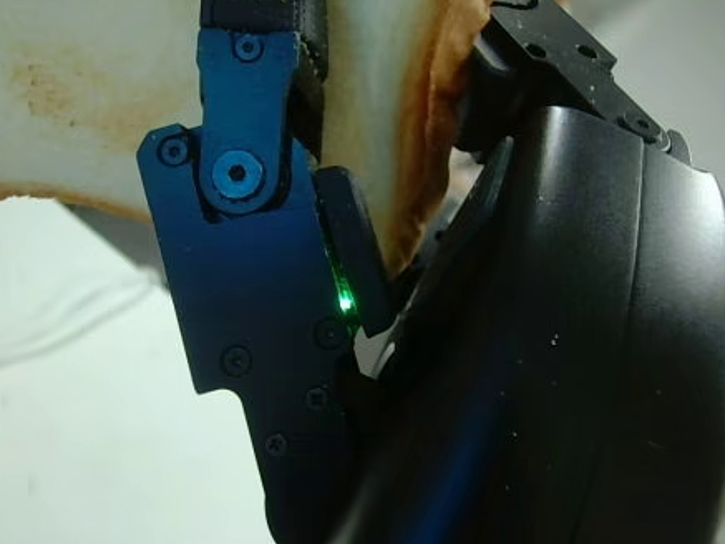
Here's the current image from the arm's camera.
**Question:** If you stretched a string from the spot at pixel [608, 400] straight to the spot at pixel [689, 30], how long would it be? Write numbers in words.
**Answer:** three thousand four hundred twenty-two millimetres

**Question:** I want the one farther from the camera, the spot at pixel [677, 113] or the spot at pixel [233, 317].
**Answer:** the spot at pixel [677, 113]

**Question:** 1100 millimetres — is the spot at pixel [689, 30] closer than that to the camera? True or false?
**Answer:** false

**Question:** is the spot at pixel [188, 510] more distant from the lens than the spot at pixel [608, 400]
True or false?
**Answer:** true

